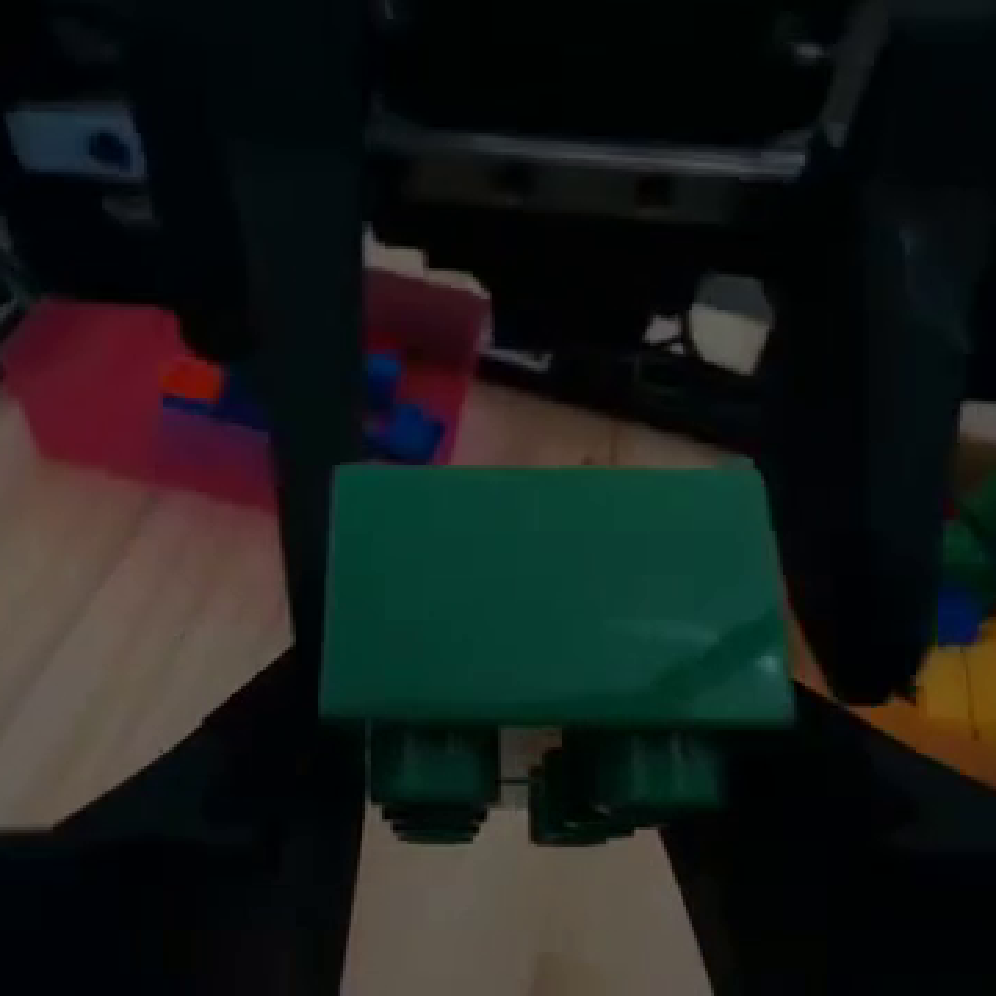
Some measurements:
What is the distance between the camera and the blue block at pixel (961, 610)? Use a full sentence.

The estimated depth of the blue block at pixel (961, 610) from the camera is 490 mm.

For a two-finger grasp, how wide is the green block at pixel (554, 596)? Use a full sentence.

Measured across, the green block at pixel (554, 596) comes to 19 mm.

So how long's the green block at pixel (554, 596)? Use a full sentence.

At full length, the green block at pixel (554, 596) measures close to 32 mm.

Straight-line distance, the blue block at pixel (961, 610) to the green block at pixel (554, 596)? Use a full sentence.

Between the blue block at pixel (961, 610) and the green block at pixel (554, 596), the distance is 514 mm.

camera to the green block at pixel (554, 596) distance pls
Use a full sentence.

From where the picture was taken, the green block at pixel (554, 596) is about 63 mm away.

